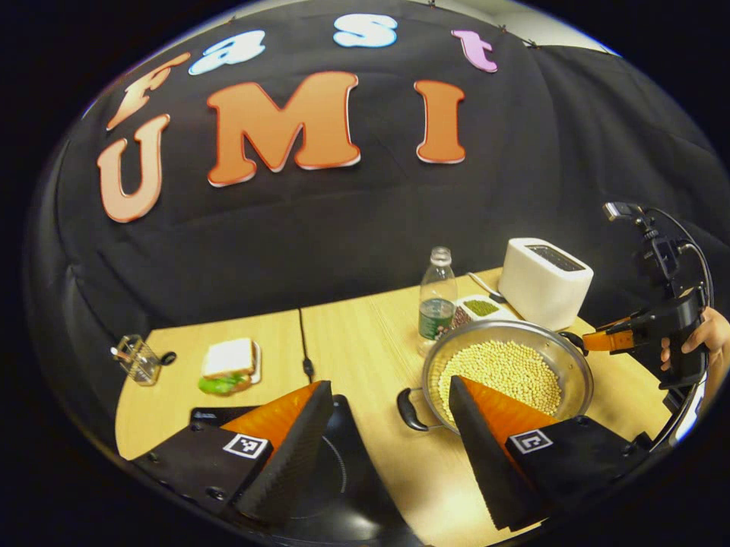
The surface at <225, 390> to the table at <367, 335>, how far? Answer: Approximately 32.5 cm.
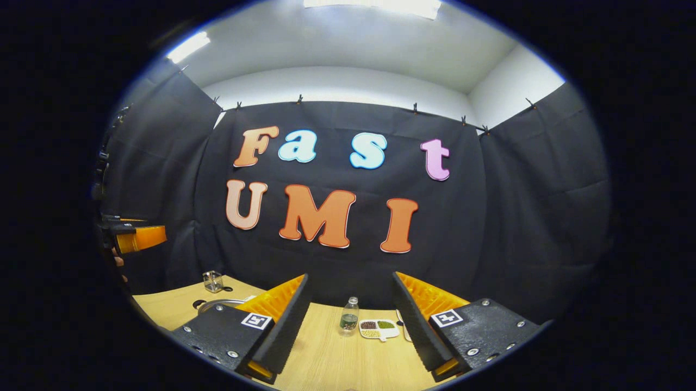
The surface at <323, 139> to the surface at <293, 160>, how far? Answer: Approximately 16.5 cm.
